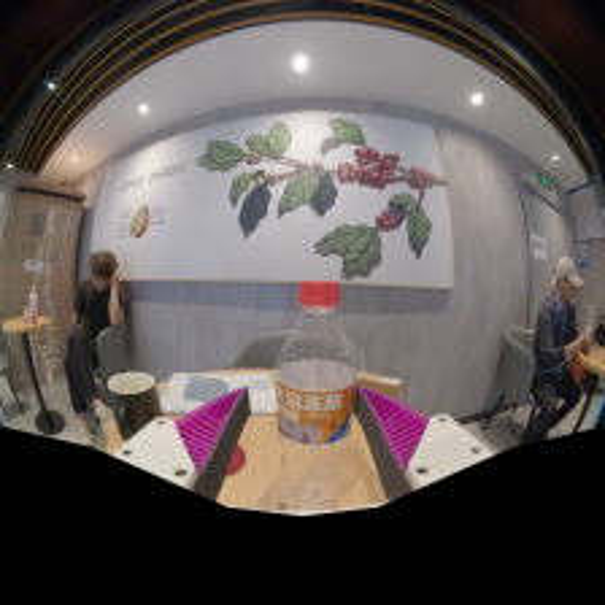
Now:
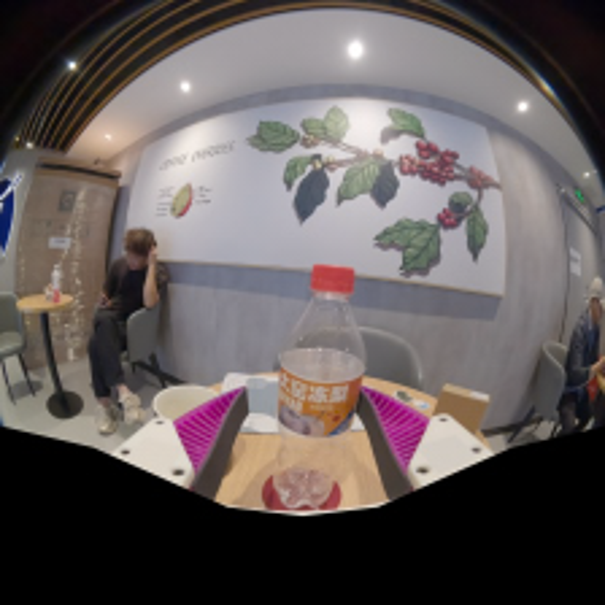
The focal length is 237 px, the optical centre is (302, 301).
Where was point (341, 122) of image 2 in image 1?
[284, 137]
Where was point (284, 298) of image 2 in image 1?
[236, 309]
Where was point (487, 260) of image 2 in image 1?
[431, 256]
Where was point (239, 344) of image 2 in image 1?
[198, 355]
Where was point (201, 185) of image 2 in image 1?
[156, 206]
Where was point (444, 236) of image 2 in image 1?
[384, 237]
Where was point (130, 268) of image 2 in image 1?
[96, 290]
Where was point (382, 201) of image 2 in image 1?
[320, 210]
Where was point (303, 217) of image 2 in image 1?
[248, 231]
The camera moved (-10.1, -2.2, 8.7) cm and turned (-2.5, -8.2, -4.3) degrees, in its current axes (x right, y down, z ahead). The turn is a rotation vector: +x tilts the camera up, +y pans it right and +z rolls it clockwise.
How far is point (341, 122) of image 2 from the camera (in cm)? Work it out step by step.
Match in image 1: (284, 137)
Lens distortion: too large to triangulate
Depth by eye ≈ 112.5 cm
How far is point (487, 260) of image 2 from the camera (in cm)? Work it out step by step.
Match in image 1: (431, 256)
Lens distortion: too large to triangulate
Depth by eye ≈ 103.4 cm
